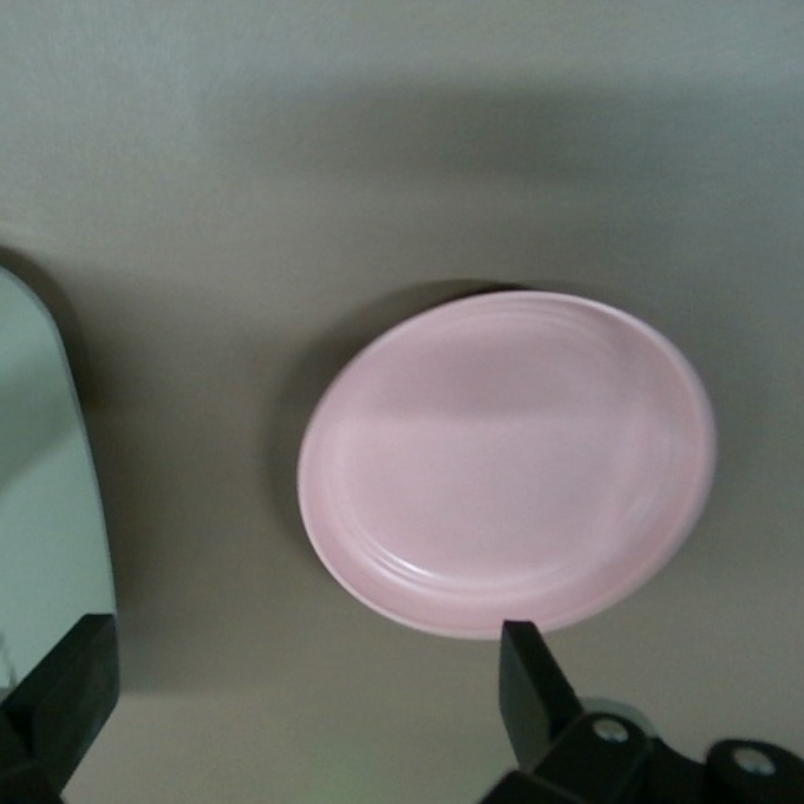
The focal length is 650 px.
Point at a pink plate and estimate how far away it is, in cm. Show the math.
Pixel: (505, 464)
Edge pixels: (300, 494), (712, 432)
Apparent size = √((712 − 300)² + (494 − 432)²) = 417 px
True size ≈ 20.2 cm
Depth = focal length × true size / apparent size = 650 × 20.2 / 417 = 31.5 cm
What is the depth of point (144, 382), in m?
0.314
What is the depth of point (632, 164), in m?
0.271
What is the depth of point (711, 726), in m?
0.433
